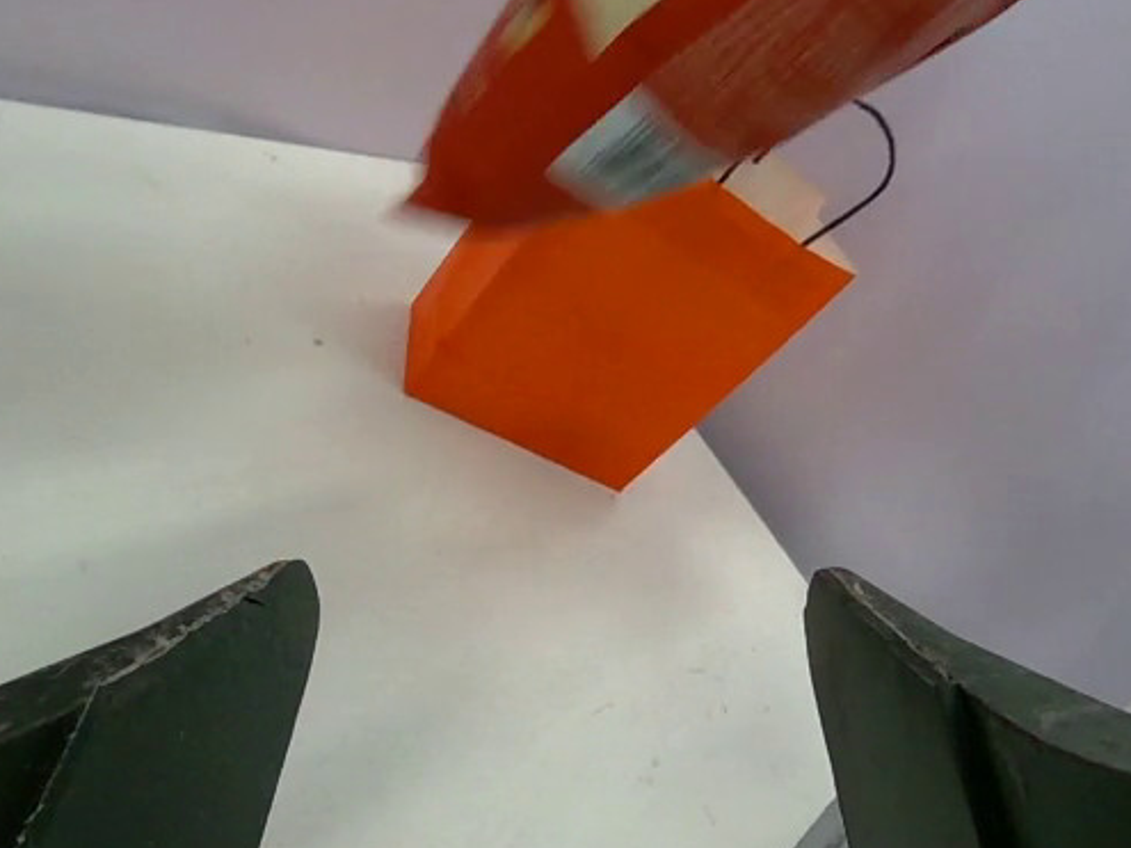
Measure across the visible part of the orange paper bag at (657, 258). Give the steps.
Real size ≈ 28.1 cm
Endpoints: (476, 423), (757, 167)
Apparent size = √((757 − 476)² + (423 − 167)²) = 380 px
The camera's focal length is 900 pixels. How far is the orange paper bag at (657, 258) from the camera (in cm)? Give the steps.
Distance = focal length × real size ÷ apparent size = 900 × 28.1 ÷ 380 = 66.6 cm
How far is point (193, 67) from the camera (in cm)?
67.0
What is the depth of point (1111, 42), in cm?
71.4
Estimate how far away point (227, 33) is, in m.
0.663
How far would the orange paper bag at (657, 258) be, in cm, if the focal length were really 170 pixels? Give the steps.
Distance = focal length × real size ÷ apparent size = 170 × 28.1 ÷ 380 = 12.6 cm
